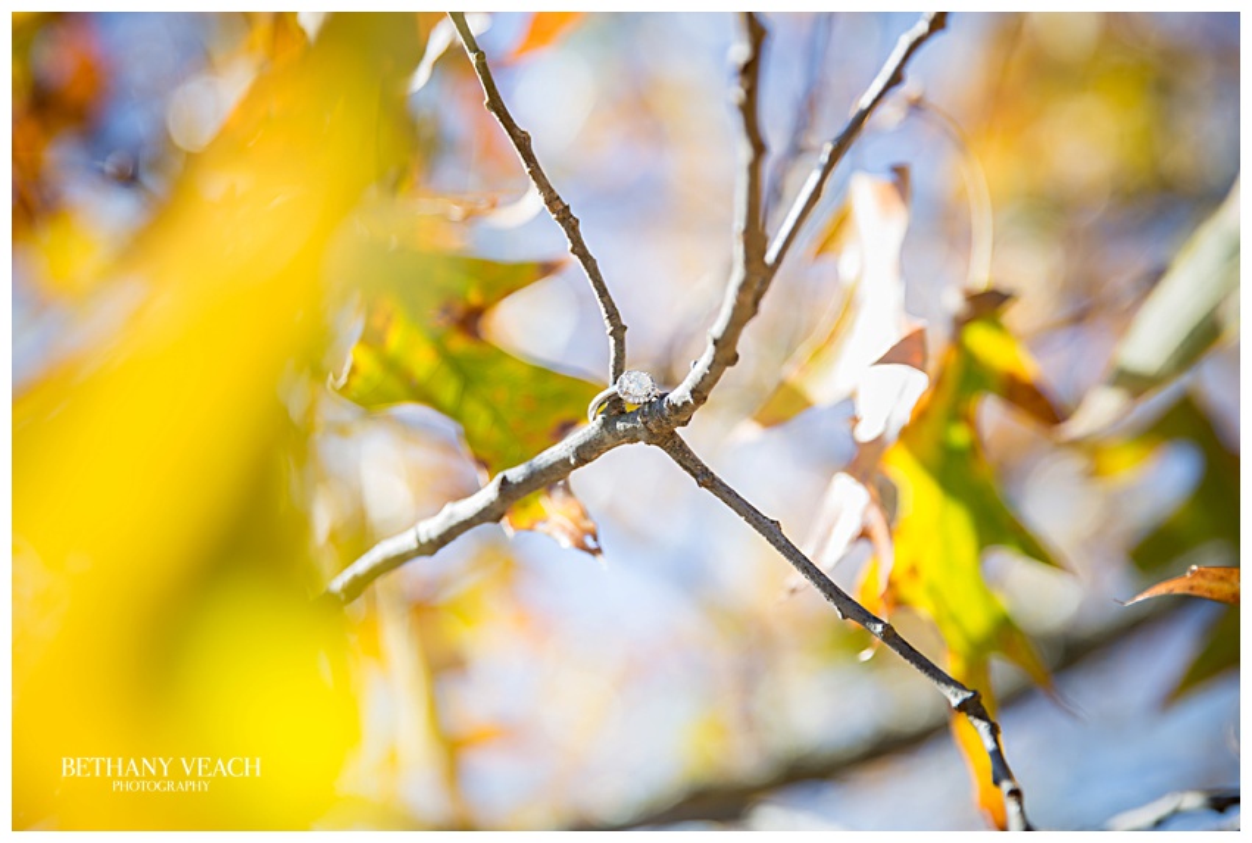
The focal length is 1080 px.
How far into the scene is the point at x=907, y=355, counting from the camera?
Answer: about 28.1 cm
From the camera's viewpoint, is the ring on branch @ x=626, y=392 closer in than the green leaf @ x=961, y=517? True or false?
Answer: true
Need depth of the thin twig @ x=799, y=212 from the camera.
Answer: about 23.6 cm
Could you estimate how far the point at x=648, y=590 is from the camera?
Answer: about 36.7 cm
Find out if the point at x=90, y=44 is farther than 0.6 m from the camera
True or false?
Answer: false
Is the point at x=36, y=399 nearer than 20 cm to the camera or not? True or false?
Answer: false
